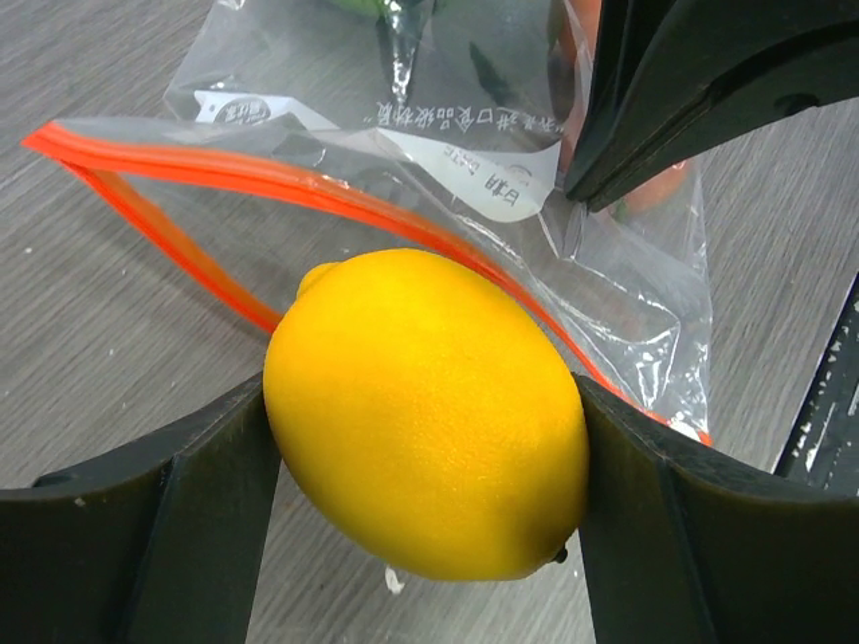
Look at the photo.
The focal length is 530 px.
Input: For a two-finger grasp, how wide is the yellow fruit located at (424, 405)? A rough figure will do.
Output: I'd put it at 75 millimeters.
